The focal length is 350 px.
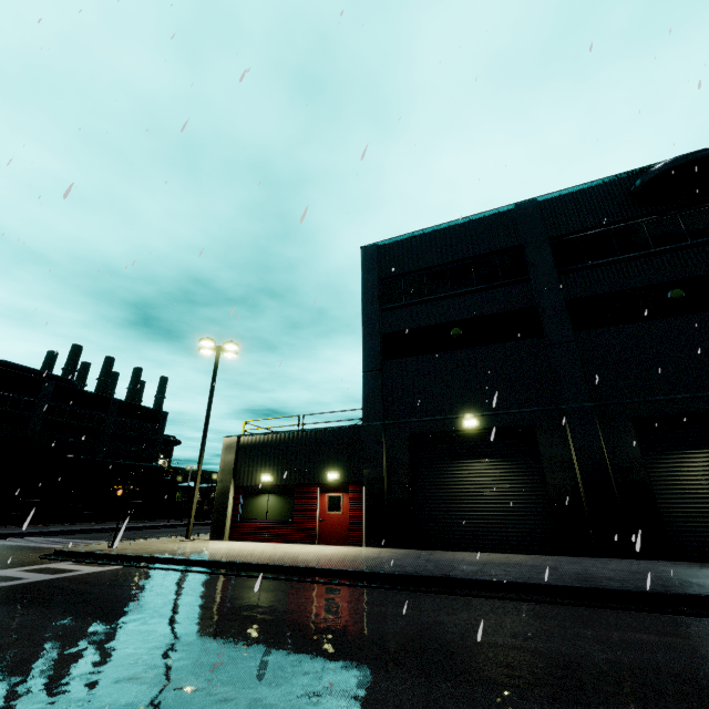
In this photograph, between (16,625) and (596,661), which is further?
(16,625)

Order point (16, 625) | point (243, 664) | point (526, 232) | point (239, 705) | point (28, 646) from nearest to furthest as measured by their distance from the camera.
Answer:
point (239, 705) < point (243, 664) < point (28, 646) < point (16, 625) < point (526, 232)

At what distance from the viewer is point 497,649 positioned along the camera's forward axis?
4797mm

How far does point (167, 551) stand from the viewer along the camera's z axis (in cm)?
1301

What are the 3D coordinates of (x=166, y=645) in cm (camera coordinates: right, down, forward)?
(-263, 407, 496)

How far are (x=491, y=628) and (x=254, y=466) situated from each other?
14.1 meters

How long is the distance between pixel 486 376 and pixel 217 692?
44.1 ft

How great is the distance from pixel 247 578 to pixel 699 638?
30.1 feet

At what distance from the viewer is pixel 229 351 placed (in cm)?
2086

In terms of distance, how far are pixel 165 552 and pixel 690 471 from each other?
18.1m

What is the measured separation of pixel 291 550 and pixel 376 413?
6.33 m

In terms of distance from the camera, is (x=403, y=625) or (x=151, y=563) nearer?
(x=403, y=625)

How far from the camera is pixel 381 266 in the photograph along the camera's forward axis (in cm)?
1917

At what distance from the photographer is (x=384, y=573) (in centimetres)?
870

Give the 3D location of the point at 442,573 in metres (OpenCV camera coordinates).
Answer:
(2.16, 5.38, 8.71)

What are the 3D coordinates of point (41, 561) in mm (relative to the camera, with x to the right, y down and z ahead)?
(-11063, 7303, 12531)

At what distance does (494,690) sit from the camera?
12.3ft

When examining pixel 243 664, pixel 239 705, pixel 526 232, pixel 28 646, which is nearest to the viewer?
pixel 239 705

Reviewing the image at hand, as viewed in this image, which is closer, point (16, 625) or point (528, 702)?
point (528, 702)

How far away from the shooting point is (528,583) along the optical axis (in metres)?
7.55

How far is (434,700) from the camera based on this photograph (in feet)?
11.6

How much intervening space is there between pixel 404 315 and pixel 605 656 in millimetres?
14196

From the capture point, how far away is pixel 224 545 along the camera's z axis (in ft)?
48.6
